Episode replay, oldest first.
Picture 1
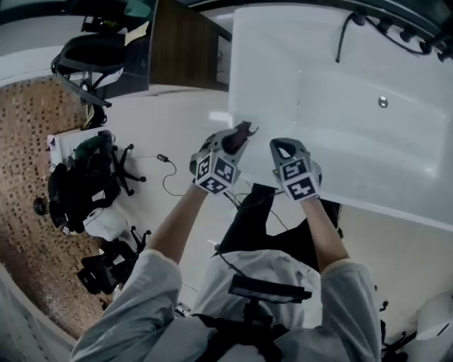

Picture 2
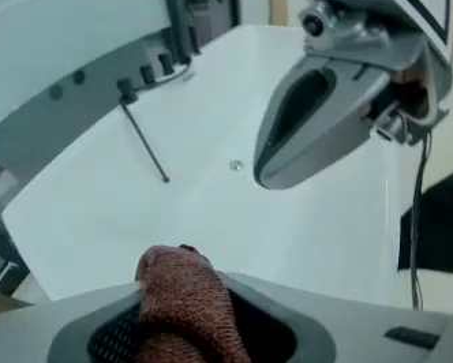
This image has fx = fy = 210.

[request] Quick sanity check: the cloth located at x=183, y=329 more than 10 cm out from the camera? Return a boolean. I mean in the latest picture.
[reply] False
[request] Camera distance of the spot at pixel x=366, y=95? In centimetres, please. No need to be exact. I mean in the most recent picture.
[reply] 10 cm.
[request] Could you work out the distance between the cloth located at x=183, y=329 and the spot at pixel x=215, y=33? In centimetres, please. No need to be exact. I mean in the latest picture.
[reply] 204 cm.
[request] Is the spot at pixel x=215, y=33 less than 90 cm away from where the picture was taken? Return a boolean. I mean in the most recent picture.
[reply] False
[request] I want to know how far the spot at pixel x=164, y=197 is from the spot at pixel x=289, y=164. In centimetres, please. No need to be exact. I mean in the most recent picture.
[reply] 61 cm.
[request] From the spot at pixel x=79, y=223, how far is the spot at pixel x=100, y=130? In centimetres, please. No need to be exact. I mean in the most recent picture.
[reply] 24 cm.
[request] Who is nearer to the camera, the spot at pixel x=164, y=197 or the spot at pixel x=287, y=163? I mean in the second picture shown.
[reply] The spot at pixel x=287, y=163.
